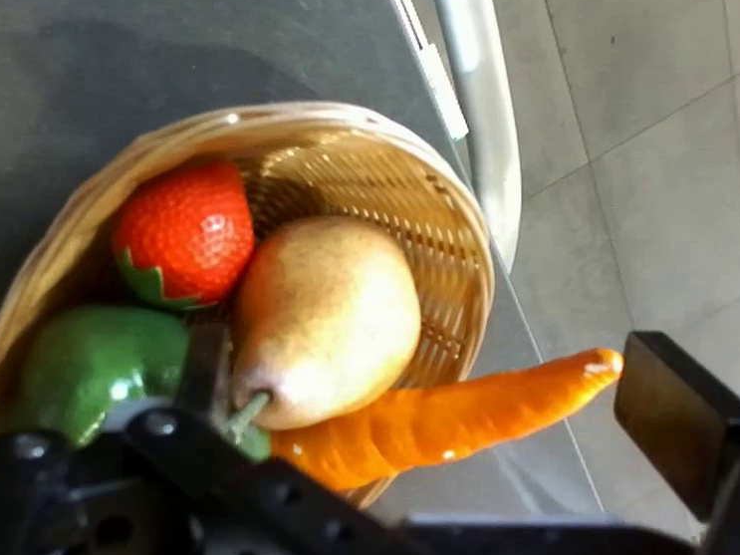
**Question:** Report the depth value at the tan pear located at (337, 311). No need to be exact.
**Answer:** 21 centimeters

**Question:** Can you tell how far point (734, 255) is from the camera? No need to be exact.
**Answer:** 179 centimeters

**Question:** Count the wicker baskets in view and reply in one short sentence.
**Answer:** There is one wicker basket.

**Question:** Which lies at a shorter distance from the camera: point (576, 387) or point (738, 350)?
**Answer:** Point (576, 387)

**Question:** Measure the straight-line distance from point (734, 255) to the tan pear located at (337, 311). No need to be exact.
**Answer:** 180 centimeters

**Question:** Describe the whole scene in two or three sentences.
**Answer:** A round wicker basket sits on a dark gray surface, holding what look like artificial produce: a red strawberry, a yellowish-tan pear, a shiny green item and an orange carrot or pepper that sticks out over the rim. Black gripper parts reach in from the bottom and right of the view. A metal tube runs beside the surface, and a gray tiled floor is visible beyond it.

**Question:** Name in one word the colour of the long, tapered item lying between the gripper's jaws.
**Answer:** Orange

